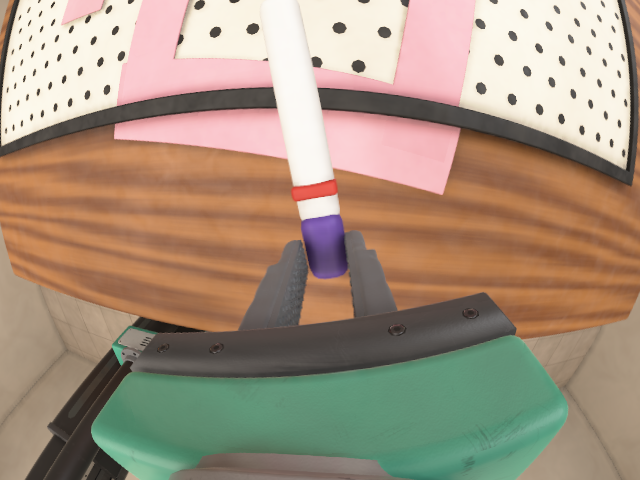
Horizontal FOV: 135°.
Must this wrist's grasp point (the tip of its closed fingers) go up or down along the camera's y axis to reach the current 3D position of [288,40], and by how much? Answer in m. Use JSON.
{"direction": "up", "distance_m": 0.133}

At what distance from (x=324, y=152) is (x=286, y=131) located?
0.028 metres

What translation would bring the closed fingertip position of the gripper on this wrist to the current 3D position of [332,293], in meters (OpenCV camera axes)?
(0.014, 0.070, 0.207)

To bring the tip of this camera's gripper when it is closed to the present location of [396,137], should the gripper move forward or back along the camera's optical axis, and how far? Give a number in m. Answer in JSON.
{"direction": "forward", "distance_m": 0.121}

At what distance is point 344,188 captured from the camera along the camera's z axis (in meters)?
0.338

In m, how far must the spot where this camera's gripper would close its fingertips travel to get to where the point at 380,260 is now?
0.202

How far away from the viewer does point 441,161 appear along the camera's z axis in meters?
0.313

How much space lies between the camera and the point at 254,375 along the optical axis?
59 mm

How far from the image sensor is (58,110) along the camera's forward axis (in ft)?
0.954

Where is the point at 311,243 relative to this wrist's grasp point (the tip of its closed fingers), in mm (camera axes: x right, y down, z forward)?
(-10, -6, -5)

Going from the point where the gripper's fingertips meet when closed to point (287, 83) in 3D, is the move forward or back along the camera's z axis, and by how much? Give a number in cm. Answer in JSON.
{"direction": "back", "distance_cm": 3.7}

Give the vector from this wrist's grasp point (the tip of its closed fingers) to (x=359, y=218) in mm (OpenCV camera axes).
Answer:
(47, -36, 165)

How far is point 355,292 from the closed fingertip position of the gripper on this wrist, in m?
0.080

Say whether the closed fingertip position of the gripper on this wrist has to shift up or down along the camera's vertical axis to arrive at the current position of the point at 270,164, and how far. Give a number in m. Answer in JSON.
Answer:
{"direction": "up", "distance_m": 0.103}

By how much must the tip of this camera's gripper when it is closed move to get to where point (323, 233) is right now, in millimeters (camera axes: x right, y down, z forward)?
(-2, -12, -9)

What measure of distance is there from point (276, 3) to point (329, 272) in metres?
0.189

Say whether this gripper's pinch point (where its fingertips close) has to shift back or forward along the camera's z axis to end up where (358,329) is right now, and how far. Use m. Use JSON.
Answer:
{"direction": "back", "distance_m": 0.117}

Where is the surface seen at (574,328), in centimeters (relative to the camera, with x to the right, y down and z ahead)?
(59.6, 20.7, 41.4)

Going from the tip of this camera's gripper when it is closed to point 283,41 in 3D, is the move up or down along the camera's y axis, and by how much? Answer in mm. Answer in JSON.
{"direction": "up", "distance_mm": 133}

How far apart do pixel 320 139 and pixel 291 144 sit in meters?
0.018
